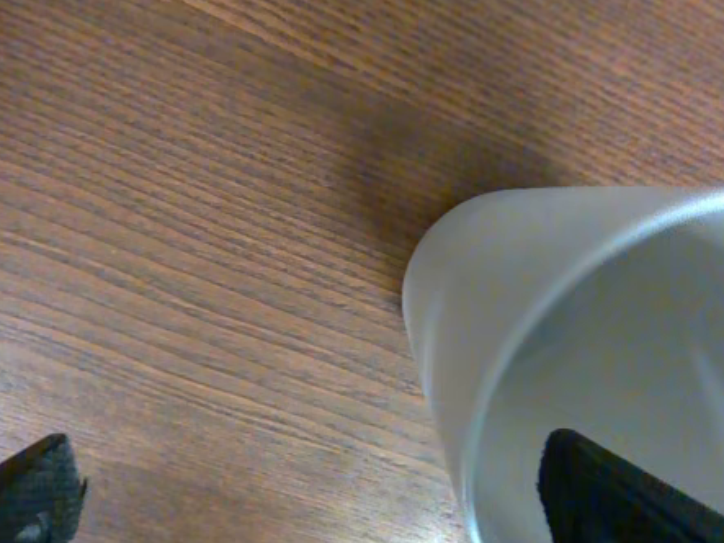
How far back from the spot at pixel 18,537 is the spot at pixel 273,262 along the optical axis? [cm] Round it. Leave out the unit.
8
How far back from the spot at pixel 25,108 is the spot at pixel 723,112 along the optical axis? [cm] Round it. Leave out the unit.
3
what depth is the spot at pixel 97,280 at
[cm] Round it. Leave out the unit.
14
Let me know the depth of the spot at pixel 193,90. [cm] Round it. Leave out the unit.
14
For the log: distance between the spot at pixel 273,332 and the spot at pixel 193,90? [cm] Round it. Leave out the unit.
7
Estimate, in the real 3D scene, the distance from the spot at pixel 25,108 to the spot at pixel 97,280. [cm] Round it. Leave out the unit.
5
